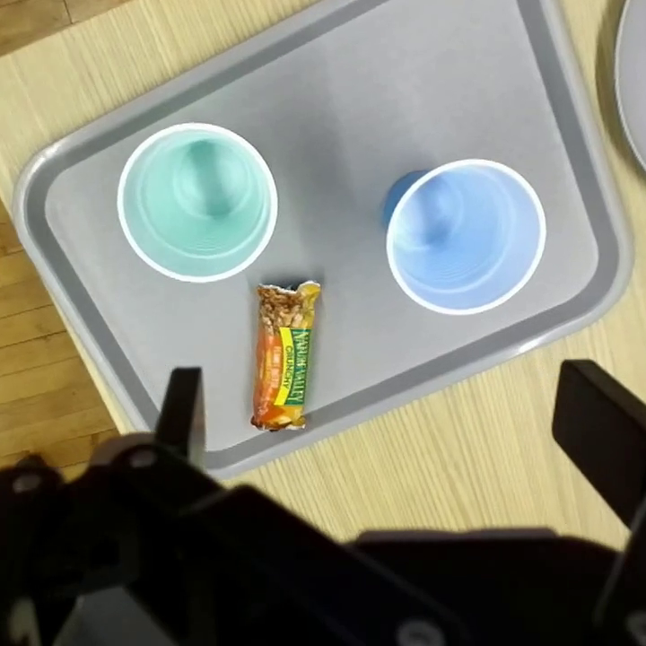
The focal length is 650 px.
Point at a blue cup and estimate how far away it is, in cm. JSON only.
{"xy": [464, 218], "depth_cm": 49.5}
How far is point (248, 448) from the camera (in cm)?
55.9
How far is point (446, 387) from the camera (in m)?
0.53
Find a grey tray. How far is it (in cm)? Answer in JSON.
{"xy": [380, 88], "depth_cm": 47.2}
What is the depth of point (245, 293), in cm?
52.2
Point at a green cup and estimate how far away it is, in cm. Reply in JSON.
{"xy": [197, 200], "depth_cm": 49.8}
